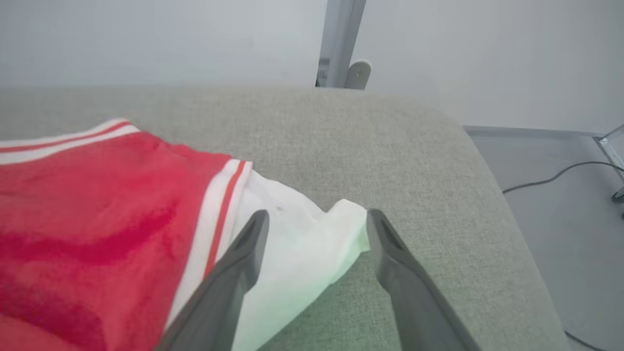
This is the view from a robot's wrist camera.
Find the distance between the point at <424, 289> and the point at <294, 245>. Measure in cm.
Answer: ~10.3 centimeters
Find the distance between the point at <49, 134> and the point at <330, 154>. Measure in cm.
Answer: ~24.4 centimeters
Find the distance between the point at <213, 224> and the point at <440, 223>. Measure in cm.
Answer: ~18.3 centimeters
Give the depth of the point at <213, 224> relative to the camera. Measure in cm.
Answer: Roughly 15.4 centimeters from the viewpoint.
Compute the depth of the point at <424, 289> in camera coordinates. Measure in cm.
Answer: Roughly 6.7 centimeters.
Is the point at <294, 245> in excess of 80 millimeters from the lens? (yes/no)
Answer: Yes.
